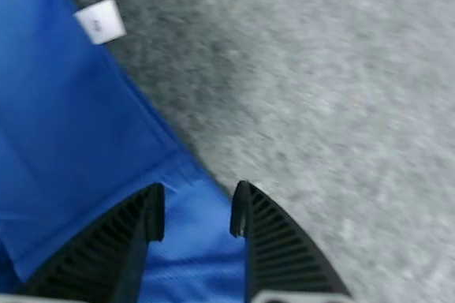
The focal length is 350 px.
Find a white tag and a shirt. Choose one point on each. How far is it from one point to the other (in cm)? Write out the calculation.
White tag: at (99, 21), depth ≈ 16.0 cm
Shirt: at (54, 139), depth ≈ 15.4 cm
Offset across the image ≈ 5.6 cm
Depth offset = 16.0 − 15.4 = 0.6 cm
Total distance = √(offset across the image² + depth offset²) = √(5.6² + 0.6²) = 5.6 cm
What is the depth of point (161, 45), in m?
0.163
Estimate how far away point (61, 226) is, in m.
0.150
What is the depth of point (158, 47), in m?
0.163
